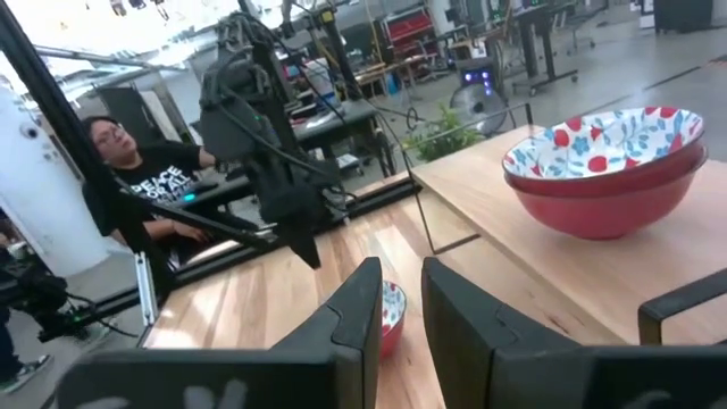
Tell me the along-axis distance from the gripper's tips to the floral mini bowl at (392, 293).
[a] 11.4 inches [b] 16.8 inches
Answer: a
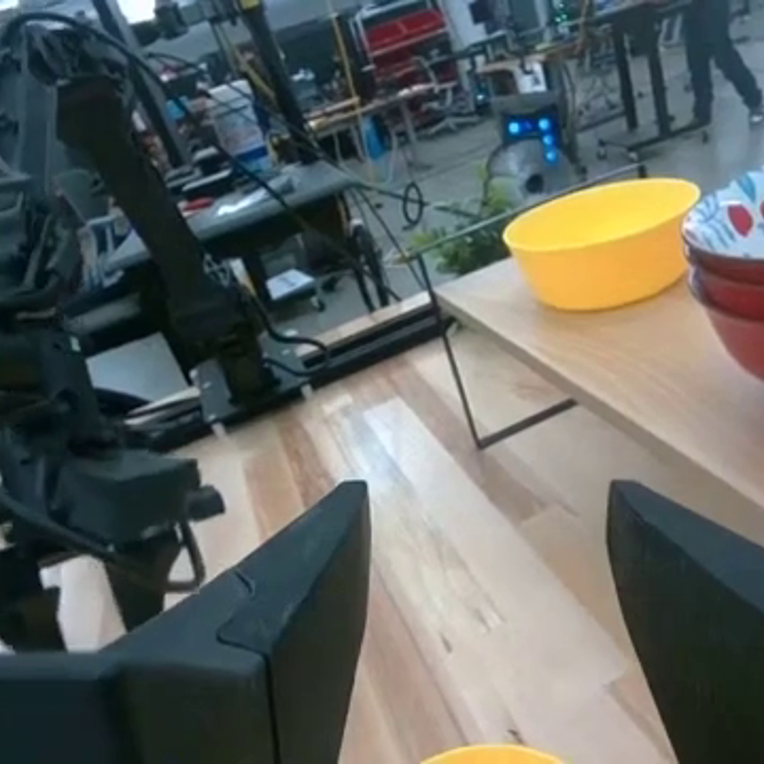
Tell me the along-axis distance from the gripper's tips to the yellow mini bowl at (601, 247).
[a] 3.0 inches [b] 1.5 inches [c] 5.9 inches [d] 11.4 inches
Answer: d
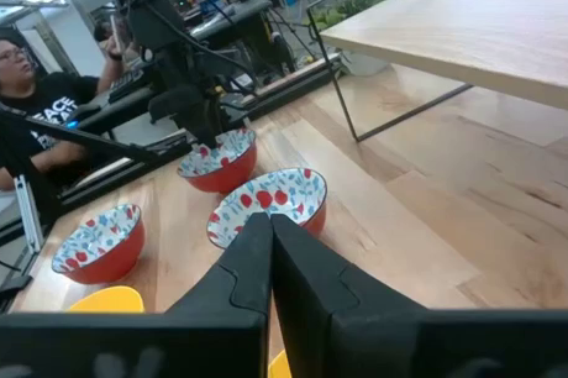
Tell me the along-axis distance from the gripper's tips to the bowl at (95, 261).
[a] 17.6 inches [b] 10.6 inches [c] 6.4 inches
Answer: b
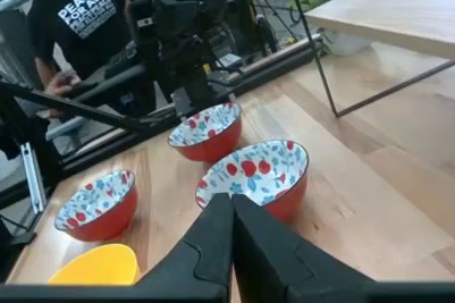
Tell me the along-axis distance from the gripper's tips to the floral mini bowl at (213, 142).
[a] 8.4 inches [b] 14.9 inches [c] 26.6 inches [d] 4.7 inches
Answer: b
